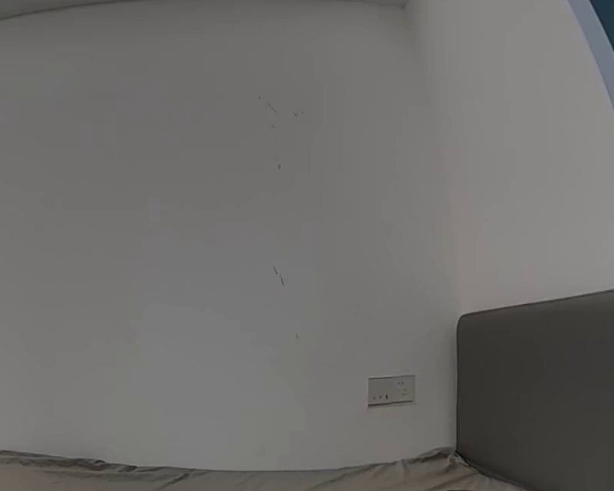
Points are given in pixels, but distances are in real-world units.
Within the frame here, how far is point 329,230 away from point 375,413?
2.122 ft

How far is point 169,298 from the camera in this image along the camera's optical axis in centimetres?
136.8

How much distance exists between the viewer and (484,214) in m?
1.46

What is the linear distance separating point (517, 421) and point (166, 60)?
1720 millimetres

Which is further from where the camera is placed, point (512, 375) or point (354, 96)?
point (354, 96)

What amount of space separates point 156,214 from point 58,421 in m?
0.79

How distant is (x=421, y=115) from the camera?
1737 millimetres

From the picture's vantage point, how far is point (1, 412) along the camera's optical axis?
114.9 cm

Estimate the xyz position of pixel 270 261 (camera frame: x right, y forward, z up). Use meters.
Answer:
(-0.120, 1.469, -0.054)

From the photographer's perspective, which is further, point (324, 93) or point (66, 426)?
point (324, 93)

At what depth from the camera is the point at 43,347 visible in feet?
4.05

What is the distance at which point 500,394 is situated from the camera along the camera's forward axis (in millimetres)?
1220

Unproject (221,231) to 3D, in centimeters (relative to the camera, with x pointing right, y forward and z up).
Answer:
(-28.6, 145.4, 4.7)

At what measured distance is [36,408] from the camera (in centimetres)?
118.4

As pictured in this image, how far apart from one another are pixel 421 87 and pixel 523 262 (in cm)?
87.6

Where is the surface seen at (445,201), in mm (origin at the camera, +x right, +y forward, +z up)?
(542, 1668, 171)

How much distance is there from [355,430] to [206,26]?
1634 millimetres

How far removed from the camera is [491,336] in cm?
130.8

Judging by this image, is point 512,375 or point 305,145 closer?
point 512,375

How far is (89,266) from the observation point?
1330 millimetres

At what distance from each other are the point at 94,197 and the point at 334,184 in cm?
85.4
